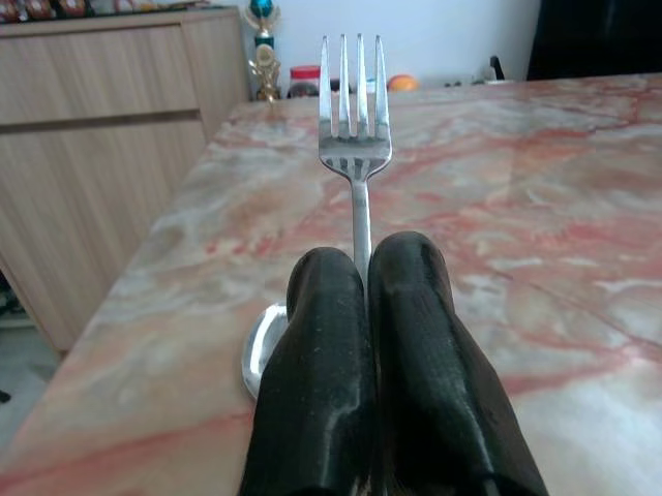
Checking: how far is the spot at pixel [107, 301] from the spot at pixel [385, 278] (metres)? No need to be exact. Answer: 0.26 m
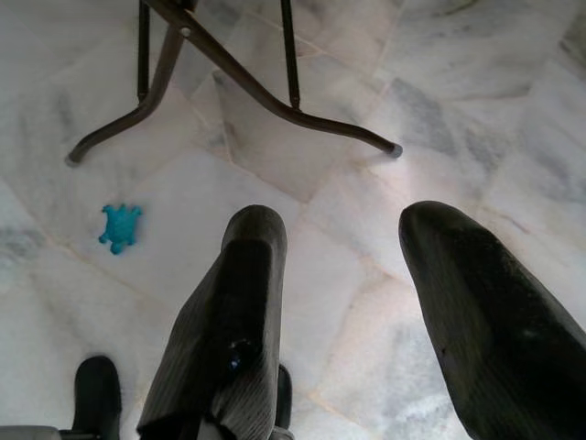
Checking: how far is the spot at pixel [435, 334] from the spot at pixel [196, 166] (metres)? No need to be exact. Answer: 0.68 m
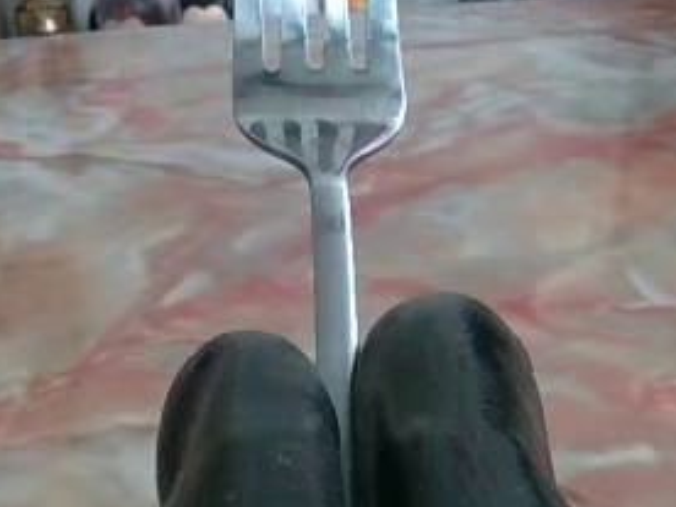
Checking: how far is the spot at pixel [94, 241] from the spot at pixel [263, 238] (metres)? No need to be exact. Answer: 0.08 m
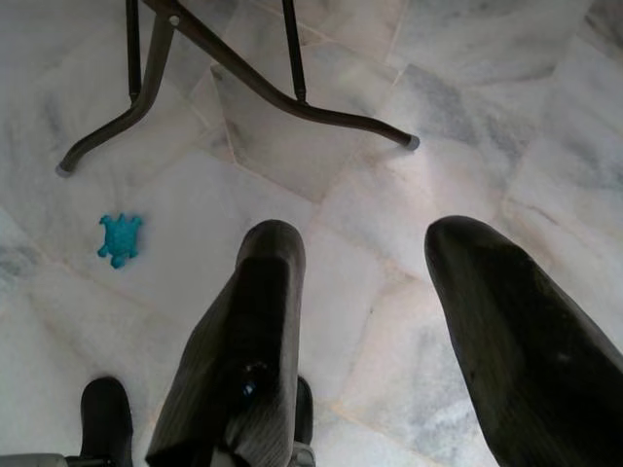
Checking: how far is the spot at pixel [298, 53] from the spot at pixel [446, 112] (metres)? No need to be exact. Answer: 0.31 m
